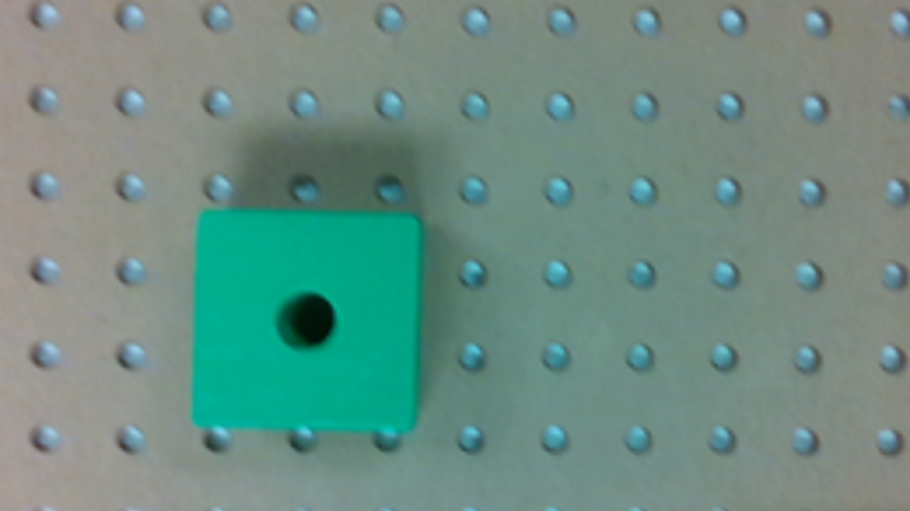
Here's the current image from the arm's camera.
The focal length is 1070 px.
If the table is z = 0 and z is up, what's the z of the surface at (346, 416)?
31 millimetres

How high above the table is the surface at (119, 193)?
0 millimetres

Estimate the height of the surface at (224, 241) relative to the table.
30 millimetres

